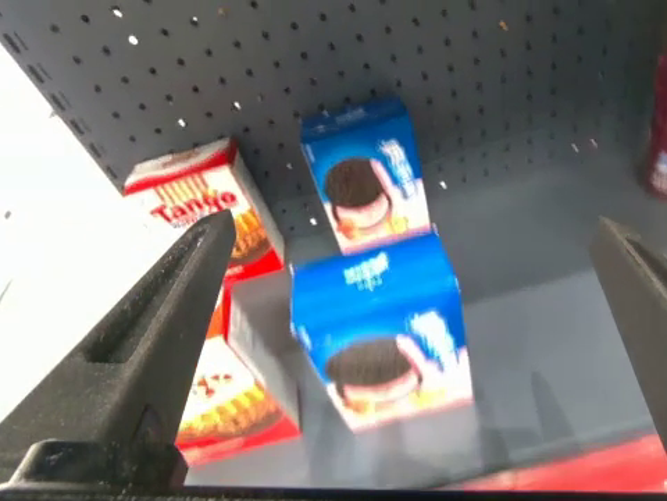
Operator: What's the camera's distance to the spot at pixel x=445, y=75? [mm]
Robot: 428 millimetres
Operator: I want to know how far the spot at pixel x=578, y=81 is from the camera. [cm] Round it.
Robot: 44 centimetres
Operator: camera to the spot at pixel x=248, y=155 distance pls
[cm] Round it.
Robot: 47 centimetres
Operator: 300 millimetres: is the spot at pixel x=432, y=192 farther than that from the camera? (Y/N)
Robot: Y
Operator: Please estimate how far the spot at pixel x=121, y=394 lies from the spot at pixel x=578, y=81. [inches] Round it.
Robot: 20 inches
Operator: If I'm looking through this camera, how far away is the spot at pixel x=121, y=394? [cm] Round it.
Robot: 7 centimetres
